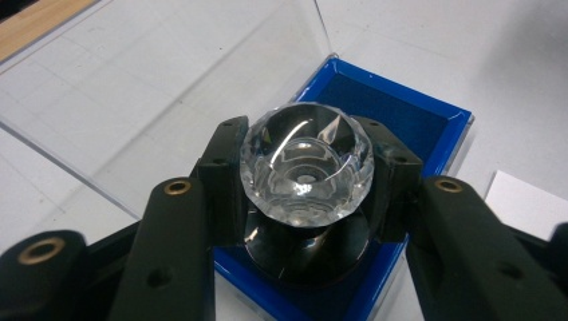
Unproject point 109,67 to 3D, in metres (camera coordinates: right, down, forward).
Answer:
(-0.128, -0.069, 0.211)

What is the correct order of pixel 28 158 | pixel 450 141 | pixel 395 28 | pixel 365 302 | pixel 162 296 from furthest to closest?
1. pixel 395 28
2. pixel 28 158
3. pixel 450 141
4. pixel 365 302
5. pixel 162 296

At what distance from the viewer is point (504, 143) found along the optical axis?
155 mm

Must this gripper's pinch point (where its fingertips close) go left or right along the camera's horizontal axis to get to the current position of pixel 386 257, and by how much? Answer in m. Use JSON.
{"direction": "right", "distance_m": 0.037}

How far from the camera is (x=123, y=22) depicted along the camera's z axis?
0.24m

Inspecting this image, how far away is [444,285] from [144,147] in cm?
16.6

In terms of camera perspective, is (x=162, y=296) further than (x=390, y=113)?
No

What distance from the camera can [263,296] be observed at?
0.11m

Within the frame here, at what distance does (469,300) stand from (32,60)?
0.30 m

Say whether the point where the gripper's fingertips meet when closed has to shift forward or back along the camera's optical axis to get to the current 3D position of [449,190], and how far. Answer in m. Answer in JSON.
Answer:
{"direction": "back", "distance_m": 0.034}

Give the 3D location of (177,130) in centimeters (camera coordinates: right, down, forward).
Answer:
(-6.5, -1.9, 17.8)

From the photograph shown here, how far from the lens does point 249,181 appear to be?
86mm

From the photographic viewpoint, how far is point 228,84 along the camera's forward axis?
193 millimetres

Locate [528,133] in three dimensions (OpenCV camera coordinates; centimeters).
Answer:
(13.3, -1.5, 15.7)

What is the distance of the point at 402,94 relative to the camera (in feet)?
0.52

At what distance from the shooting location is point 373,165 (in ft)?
0.28

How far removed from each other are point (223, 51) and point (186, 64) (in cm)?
2.7

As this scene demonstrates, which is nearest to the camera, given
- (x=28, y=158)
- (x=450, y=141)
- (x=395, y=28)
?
(x=450, y=141)

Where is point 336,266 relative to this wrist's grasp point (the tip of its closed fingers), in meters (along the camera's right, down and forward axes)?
(0.012, 0.039, -0.013)

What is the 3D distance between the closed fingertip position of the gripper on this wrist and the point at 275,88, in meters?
0.09

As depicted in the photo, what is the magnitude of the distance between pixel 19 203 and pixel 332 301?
0.18 meters

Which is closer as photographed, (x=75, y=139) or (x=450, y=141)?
(x=450, y=141)

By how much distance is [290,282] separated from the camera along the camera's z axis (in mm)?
94

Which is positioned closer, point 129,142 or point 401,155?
point 401,155

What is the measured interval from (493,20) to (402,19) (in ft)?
0.20

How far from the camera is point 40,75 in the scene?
21.3cm

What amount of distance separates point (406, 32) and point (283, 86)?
0.322 ft
